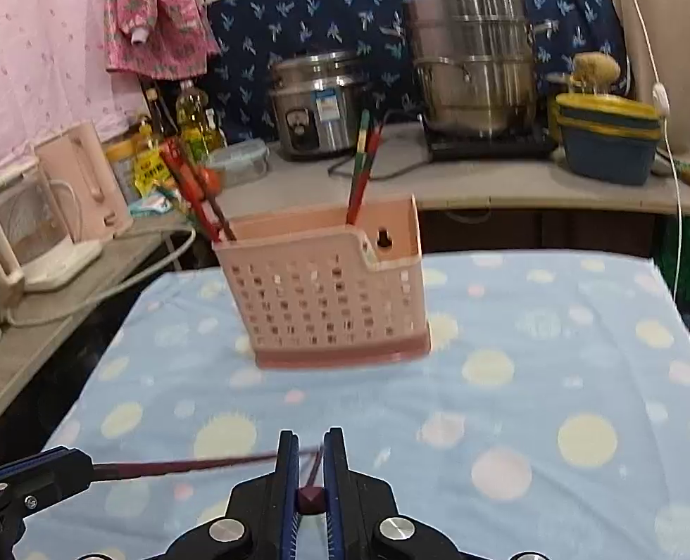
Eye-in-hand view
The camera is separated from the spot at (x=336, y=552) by 7.0 centimeters.
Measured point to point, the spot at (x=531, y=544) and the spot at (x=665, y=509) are 11.4 centimeters apart.
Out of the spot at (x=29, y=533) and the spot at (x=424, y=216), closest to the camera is the spot at (x=29, y=533).
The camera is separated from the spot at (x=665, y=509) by 22.3 centimeters.
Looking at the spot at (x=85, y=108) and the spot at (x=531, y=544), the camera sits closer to the spot at (x=531, y=544).
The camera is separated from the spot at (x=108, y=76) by 105.1 centimeters.
